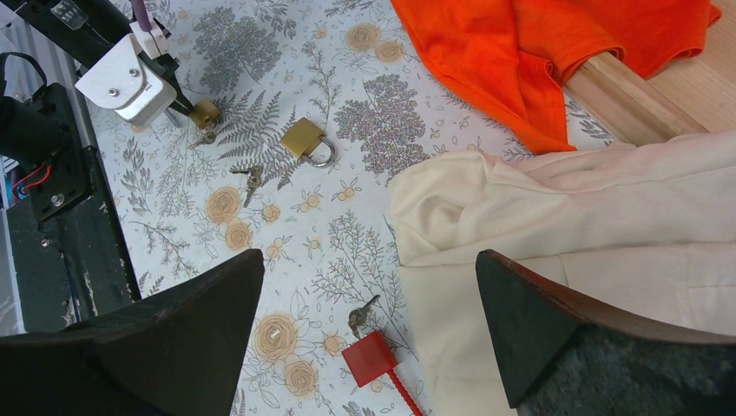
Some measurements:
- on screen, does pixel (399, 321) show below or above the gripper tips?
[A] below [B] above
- A
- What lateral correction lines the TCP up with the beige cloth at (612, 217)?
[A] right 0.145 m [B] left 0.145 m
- A
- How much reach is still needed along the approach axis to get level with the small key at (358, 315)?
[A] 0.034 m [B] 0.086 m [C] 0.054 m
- C
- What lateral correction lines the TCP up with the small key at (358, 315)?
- Left 0.010 m
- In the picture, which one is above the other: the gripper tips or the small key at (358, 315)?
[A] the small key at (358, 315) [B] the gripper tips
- B
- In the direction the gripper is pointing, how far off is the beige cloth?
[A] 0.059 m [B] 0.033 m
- A
